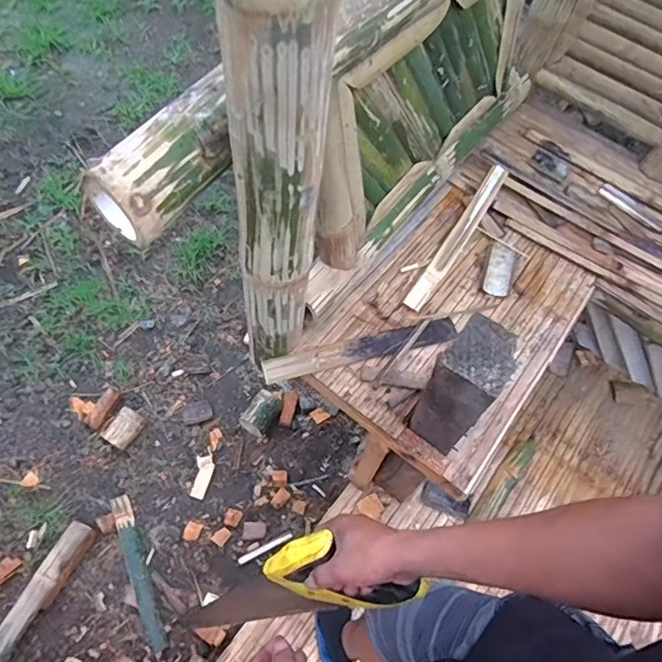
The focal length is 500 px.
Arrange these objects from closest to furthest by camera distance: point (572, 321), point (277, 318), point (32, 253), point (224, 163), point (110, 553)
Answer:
point (224, 163), point (277, 318), point (572, 321), point (110, 553), point (32, 253)

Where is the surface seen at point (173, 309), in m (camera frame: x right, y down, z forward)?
(-0.608, -0.083, 1.935)

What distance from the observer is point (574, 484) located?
56.20 inches

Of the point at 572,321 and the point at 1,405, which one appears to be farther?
the point at 1,405

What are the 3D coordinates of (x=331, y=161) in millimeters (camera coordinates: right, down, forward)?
(2, -277, 821)

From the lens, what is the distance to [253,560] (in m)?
1.531

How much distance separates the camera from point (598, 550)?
0.378 metres

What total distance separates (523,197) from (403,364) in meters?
0.605

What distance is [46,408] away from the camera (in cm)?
171.7

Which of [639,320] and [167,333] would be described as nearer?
[639,320]

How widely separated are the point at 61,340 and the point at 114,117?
1314 millimetres

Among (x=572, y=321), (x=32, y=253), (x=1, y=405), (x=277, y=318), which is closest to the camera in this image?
(x=277, y=318)

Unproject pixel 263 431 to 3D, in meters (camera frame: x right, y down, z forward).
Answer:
(-0.224, 0.331, 1.659)

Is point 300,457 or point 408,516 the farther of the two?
point 300,457

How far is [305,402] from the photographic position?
1.766 metres

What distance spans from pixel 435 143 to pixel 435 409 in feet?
2.142

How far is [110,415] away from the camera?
1.719 metres

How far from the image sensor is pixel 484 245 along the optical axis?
1.207 m

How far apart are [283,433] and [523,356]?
906 millimetres

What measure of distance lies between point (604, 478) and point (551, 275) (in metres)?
0.672

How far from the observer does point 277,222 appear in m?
0.628

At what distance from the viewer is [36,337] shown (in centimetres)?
184.1

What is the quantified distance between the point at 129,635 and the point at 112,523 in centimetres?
31.1
